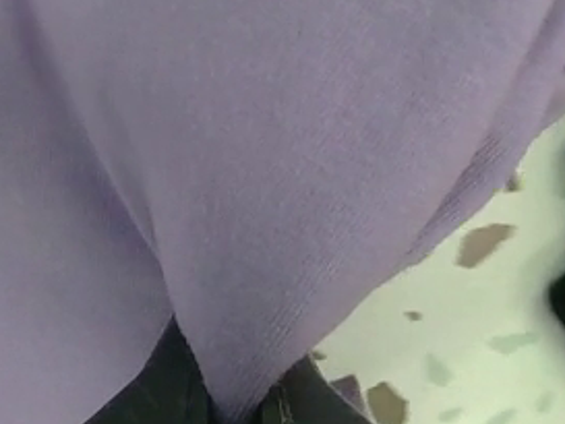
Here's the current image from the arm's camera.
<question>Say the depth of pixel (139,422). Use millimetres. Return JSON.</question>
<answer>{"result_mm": 91}</answer>
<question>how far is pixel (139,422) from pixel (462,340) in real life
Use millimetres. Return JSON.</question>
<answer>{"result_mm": 197}</answer>
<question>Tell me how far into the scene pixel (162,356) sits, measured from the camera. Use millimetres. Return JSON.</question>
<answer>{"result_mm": 118}</answer>
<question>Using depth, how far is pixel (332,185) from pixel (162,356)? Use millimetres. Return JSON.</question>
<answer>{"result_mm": 37}</answer>
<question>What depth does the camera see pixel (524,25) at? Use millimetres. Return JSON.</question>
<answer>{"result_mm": 125}</answer>
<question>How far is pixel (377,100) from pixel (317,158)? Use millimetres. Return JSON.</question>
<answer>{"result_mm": 13}</answer>
